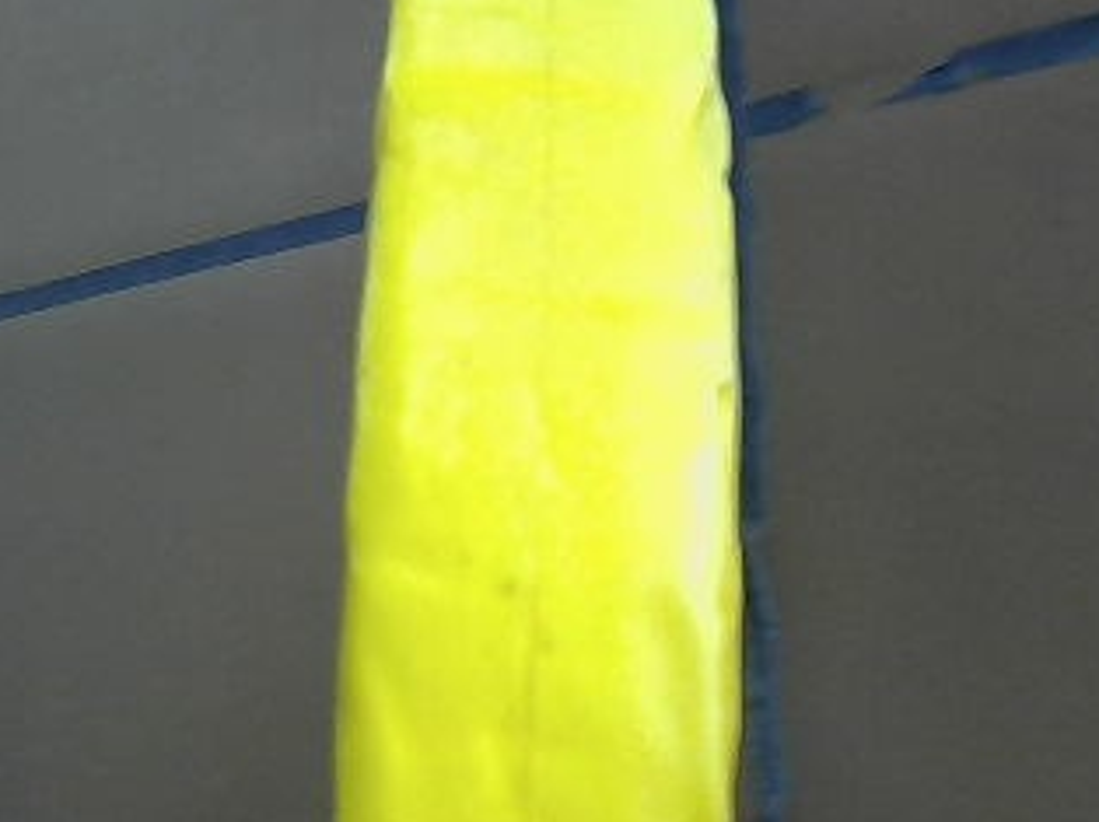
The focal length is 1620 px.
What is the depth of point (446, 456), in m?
0.131
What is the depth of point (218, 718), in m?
0.499
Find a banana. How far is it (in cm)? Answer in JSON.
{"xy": [544, 564], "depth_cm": 12.7}
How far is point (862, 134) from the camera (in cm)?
39.6
